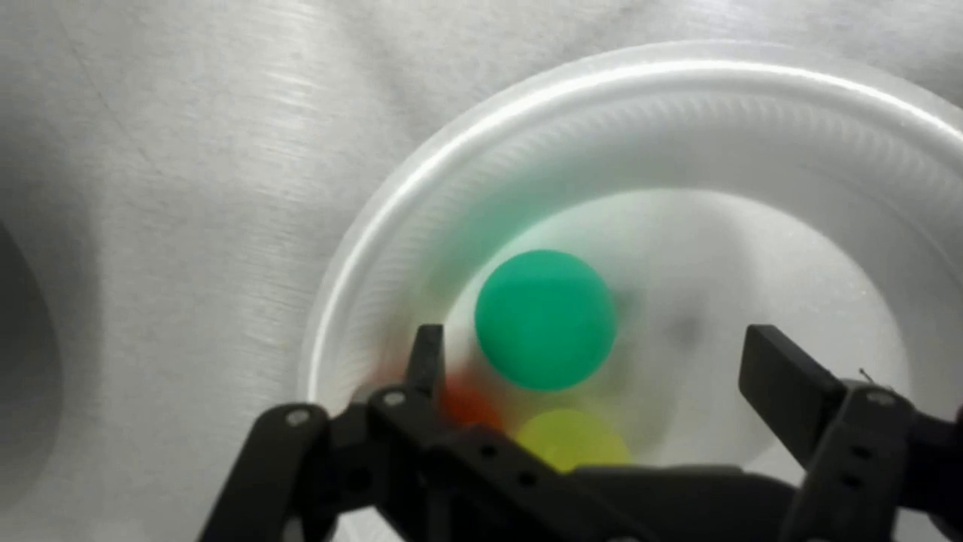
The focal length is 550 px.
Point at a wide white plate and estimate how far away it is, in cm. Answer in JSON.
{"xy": [733, 168], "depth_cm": 15.1}
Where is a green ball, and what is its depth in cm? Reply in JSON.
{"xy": [546, 306], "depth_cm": 16.8}
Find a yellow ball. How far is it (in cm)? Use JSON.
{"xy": [563, 435], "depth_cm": 17.5}
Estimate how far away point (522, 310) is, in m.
0.169
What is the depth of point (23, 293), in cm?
19.8
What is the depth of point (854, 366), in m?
0.168
